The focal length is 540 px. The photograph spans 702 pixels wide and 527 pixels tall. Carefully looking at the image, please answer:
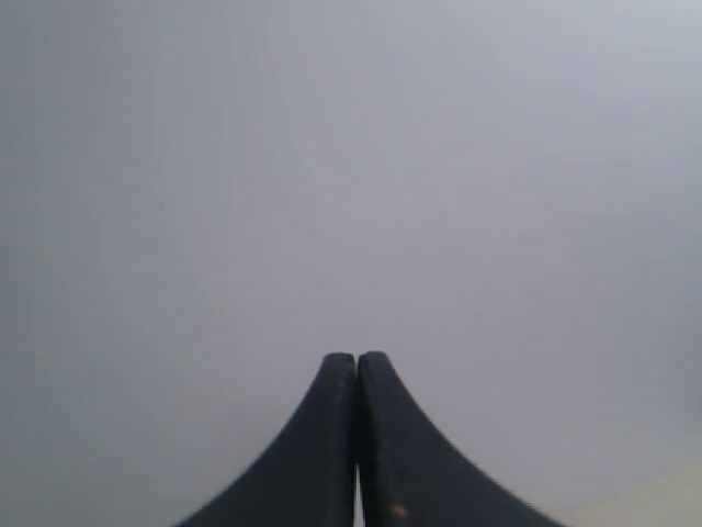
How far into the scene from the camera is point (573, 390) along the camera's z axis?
62.2 centimetres

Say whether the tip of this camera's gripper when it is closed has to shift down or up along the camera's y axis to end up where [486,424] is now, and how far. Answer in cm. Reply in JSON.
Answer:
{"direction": "down", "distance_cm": 17.2}

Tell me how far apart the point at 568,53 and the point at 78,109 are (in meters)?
0.475

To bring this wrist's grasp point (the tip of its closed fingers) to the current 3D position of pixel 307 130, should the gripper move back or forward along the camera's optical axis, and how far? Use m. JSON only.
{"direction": "forward", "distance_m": 0.400}

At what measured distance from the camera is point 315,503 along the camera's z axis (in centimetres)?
6.4

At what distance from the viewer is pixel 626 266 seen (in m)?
0.604

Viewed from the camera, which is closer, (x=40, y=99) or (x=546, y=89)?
(x=40, y=99)

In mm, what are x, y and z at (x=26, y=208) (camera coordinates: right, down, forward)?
(-292, -31, 494)

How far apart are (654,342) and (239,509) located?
677 mm

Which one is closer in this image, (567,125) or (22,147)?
(22,147)

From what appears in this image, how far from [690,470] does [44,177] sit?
0.774m

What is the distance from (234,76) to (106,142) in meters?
0.129

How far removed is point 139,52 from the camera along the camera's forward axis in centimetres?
48.6

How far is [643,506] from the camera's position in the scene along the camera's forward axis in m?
0.617

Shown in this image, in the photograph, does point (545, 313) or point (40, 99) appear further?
point (545, 313)

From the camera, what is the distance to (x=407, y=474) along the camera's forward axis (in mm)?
72

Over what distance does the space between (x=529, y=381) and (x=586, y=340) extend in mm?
79

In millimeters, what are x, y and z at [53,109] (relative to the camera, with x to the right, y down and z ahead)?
(-261, -117, 482)

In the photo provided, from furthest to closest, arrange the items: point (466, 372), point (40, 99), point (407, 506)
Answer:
point (466, 372) → point (40, 99) → point (407, 506)

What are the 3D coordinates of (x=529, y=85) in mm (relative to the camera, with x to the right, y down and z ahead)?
(183, -160, 555)

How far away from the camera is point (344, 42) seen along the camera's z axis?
51.4cm

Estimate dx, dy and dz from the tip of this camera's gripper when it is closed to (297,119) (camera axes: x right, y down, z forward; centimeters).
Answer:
(-5.1, -15.1, 39.6)

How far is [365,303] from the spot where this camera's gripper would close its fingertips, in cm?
43.5

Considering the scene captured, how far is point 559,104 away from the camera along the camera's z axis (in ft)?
1.846

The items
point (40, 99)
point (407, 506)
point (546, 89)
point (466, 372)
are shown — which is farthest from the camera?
point (466, 372)

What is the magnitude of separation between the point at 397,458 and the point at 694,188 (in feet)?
2.107

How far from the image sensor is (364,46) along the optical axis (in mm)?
519
